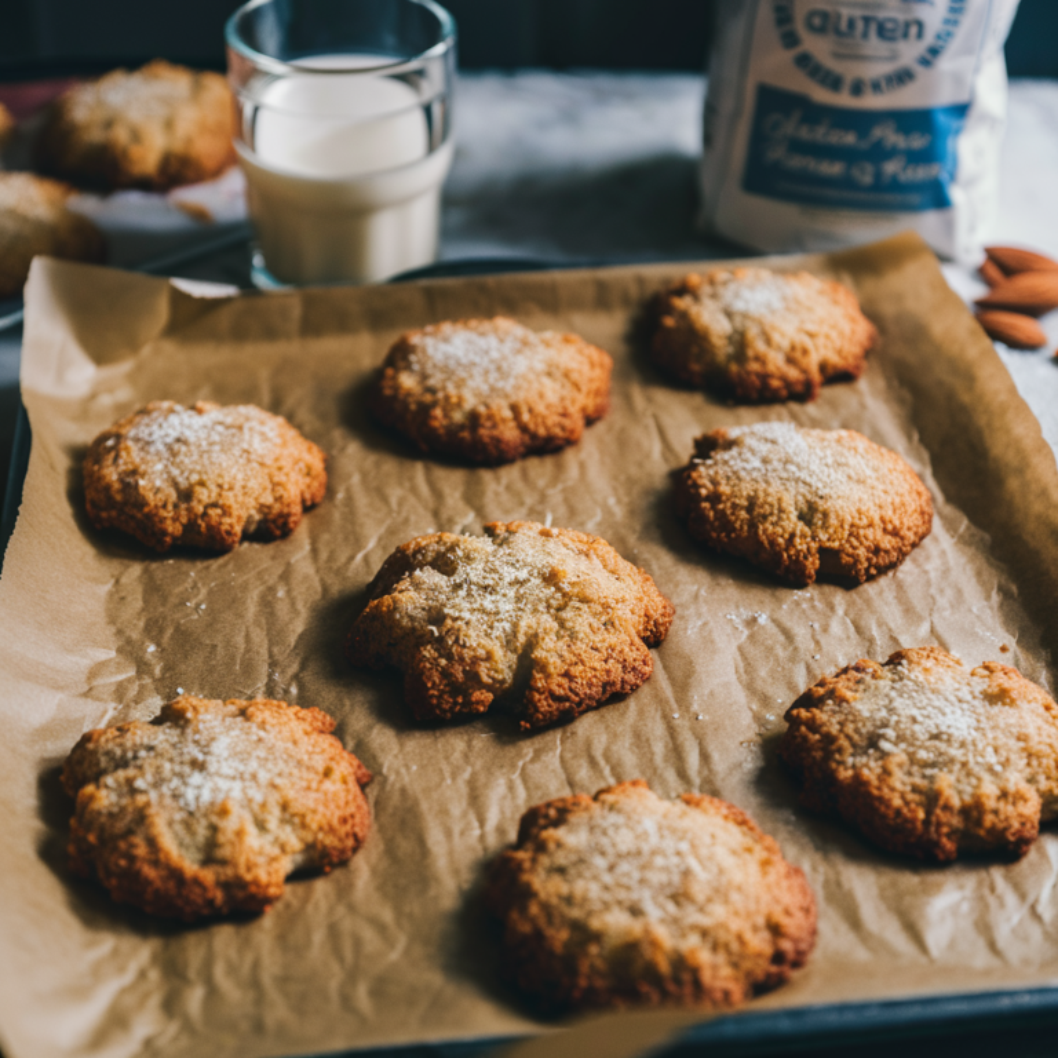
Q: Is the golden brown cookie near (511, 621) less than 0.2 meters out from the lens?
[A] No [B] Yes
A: A
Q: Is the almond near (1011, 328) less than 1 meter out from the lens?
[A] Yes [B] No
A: A
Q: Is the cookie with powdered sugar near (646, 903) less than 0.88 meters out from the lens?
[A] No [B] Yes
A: B
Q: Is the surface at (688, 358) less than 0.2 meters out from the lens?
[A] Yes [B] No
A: B
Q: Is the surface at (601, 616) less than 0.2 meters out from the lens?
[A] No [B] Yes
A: A
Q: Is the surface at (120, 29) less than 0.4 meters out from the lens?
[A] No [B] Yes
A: A
